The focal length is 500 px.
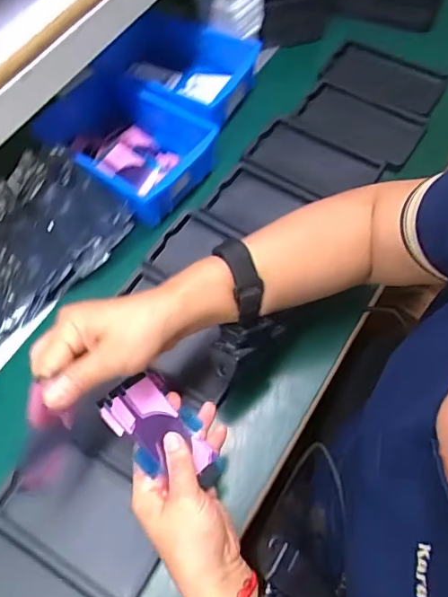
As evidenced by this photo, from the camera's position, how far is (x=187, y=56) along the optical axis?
711mm

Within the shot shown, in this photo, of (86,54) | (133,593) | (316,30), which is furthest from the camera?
(86,54)

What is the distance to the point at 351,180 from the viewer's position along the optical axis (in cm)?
62.6

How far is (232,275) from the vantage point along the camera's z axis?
39.8cm

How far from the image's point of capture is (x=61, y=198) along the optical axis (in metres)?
0.561

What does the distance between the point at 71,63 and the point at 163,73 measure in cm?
23.9

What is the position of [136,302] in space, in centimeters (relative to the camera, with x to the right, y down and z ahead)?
(-6.5, 0.3, 36.9)

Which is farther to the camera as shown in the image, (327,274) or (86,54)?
(86,54)

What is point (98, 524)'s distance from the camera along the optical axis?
1.586 ft

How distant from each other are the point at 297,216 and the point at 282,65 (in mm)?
449

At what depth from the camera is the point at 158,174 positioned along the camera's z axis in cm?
61.2

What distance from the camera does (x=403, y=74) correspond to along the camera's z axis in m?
0.705

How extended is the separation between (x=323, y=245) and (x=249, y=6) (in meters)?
0.425

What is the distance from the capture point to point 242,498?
47.9 centimetres

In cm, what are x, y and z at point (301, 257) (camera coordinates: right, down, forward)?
(6.3, -3.4, 41.6)

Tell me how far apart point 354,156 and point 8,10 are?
16.37 inches

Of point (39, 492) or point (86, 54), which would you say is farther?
point (86, 54)

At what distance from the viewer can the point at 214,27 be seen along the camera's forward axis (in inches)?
26.66

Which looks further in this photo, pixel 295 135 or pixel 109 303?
pixel 295 135

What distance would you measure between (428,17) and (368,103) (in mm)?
183

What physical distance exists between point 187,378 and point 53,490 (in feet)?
0.562

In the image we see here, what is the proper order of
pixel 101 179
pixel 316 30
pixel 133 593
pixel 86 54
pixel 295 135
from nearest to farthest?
pixel 133 593
pixel 101 179
pixel 295 135
pixel 316 30
pixel 86 54

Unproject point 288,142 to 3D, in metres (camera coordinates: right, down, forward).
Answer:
(0.082, -0.199, 0.644)
